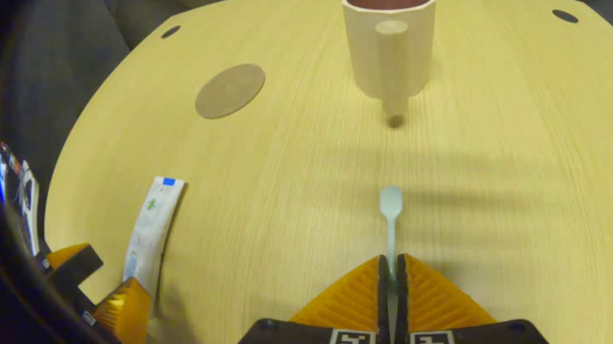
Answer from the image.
What's the depth of the counter at column 573, row 185 in this frame (mm)? No need to be exact.
141 millimeters
Quick one: point column 195, row 10 nearer the lens than the coaster at column 231, row 91? Reply YES or NO.
NO
Determine whether point column 505, row 47 is located at a distance greater than 400 millimeters from the camera. Reply YES or NO.
NO
whats closer to the camera the cup at column 389, row 42 or point column 510, row 76
the cup at column 389, row 42
Is the gap between the camera and point column 247, row 247 smaller than 100 millimeters? Reply YES or NO.
NO
Ranking point column 442, row 269 and point column 451, row 297 by distance from the camera, which comes out farther?
point column 442, row 269
How far from the counter at column 573, row 185 is the coaster at column 231, row 91 (mm)? No need to be exact.
359 millimeters
